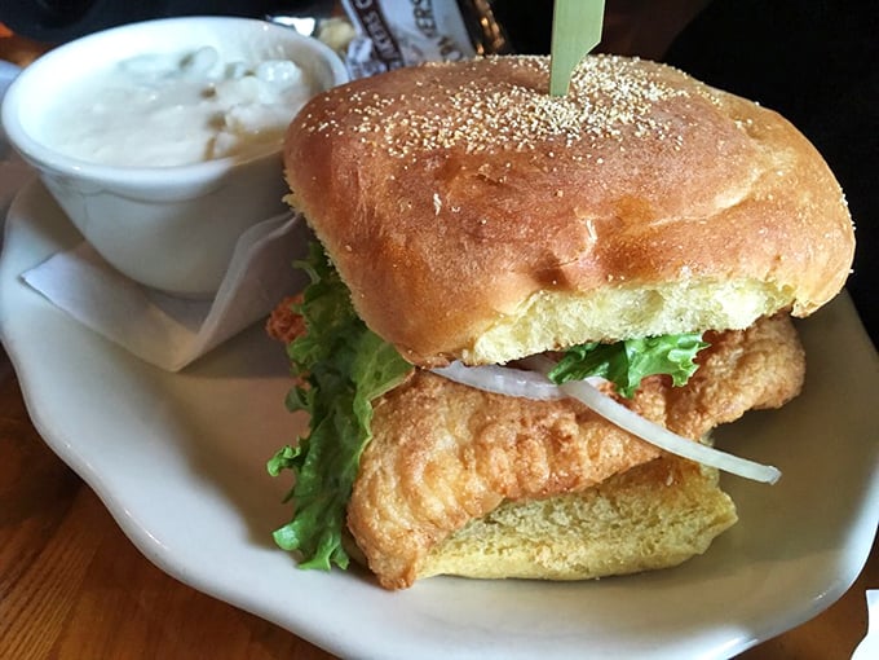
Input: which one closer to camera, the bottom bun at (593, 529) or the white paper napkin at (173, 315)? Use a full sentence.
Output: Comparing the bottom bun at (593, 529) with the white paper napkin at (173, 315), the nearer to the camera is the bottom bun.
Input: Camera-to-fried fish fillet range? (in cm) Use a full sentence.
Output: Judging by eye, the fried fish fillet is 28.5 centimeters from the camera.
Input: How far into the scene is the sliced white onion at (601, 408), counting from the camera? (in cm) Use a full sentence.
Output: The picture puts the sliced white onion at (601, 408) at a depth of 28.7 centimeters.
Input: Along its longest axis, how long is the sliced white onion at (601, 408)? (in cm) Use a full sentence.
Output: In the real world, the longest dimension of the sliced white onion at (601, 408) is about 7.7 centimeters.
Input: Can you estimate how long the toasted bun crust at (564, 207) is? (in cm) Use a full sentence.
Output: The longest visible dimension of the toasted bun crust at (564, 207) is 11.2 centimeters.
